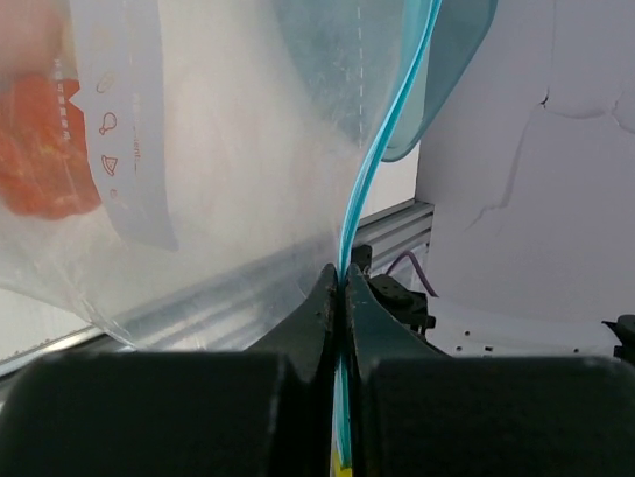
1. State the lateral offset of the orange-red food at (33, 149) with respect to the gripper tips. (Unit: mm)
192 millimeters left.
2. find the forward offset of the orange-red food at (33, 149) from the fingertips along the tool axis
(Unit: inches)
About 5.2 inches.
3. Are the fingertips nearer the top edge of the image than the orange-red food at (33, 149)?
No.
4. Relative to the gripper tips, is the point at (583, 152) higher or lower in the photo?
Higher.
